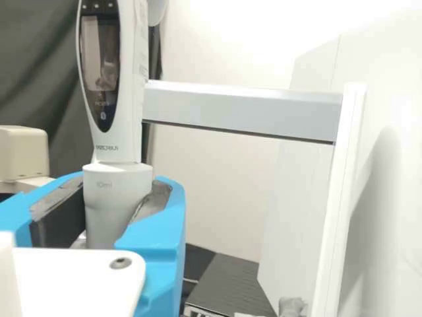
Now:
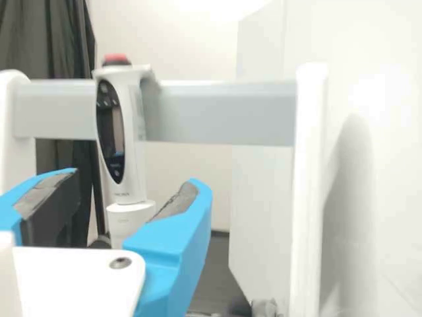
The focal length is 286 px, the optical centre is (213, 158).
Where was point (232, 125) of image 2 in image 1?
[286, 121]
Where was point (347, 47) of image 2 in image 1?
[385, 75]
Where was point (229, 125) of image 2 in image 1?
[284, 121]
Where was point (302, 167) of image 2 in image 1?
[340, 157]
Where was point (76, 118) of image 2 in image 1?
[168, 107]
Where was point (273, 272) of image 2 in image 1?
[302, 272]
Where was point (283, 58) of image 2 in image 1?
[331, 86]
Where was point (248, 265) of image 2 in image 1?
[278, 272]
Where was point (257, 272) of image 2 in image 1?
[286, 276]
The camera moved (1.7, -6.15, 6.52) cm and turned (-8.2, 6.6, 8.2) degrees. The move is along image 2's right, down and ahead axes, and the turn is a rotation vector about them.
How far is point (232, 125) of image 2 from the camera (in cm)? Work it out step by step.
Same point in image 1: (286, 121)
Lens distortion: small
With the camera's turn undone = (286, 121) rotated by (8.2, -6.6, -8.2) degrees = (245, 72)
Shift in y = 72 - 125 = -53 px
Pixels from centre = 72 - 158 = -86 px
Depth = (focal length * move down - pixels from centre * move ahead) / shift = (286 * (-6.15) - (-86) * 6.52) / (-53) = (-1758.9 - (-560.72)) / (-53) = -1198.18 / (-53) = 22.6 cm
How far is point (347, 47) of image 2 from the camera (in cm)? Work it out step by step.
Same point in image 1: (385, 75)
Lens distortion: small
With the camera's turn undone = (385, 75) rotated by (8.2, -6.6, -8.2) degrees = (335, 13)
Shift in y = 13 - 47 = -34 px
Pixels from centre = 13 - 158 = -145 px
Depth = (focal length * move down - pixels from centre * move ahead) / shift = (286 * (-6.15) - (-145) * 6.52) / (-34) = (-1758.9 - (-945.4)) / (-34) = -813.5 / (-34) = 23.9 cm
